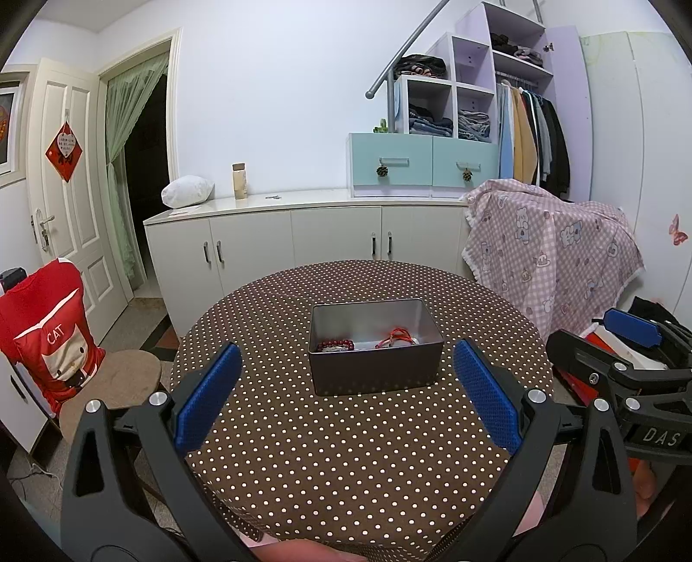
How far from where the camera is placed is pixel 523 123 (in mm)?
955

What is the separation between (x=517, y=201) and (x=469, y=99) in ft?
2.358

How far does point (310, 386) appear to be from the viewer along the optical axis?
28.6 cm

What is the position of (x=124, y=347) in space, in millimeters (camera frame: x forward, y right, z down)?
(1217, -1448, 524)

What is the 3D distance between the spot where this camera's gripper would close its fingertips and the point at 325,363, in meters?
0.138

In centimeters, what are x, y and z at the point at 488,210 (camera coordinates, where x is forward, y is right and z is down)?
(102.7, 61.3, -24.7)

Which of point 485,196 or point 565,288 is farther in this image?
point 485,196

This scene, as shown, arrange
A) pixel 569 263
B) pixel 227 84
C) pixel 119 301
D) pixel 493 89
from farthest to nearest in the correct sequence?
1. pixel 119 301
2. pixel 227 84
3. pixel 493 89
4. pixel 569 263

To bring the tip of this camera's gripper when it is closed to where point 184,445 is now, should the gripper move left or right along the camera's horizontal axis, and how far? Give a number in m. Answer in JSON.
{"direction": "left", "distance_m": 0.050}

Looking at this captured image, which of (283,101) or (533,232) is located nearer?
(533,232)

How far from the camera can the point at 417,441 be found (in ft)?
0.697

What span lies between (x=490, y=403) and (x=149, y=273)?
281.8cm

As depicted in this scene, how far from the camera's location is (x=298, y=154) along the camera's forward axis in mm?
1377

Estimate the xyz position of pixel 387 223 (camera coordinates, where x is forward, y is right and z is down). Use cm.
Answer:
(109.9, 16.5, -18.3)

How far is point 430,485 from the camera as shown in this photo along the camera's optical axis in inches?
6.48

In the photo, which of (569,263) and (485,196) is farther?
(485,196)

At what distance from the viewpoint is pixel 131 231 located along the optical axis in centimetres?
177.1

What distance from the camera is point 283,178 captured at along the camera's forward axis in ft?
4.680

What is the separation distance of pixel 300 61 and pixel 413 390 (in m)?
1.610

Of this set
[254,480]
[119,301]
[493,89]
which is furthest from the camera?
[119,301]

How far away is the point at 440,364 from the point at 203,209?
1.234 meters

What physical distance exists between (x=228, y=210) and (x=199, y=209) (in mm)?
242

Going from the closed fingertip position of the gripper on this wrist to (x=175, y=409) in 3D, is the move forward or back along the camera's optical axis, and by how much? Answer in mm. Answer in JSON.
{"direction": "back", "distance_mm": 66}

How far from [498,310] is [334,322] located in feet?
0.935

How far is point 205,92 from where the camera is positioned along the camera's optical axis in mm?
1187

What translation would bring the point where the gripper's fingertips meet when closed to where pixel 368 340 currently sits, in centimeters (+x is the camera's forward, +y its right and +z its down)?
(22.5, 2.8, 6.5)

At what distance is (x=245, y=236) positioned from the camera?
108.3cm
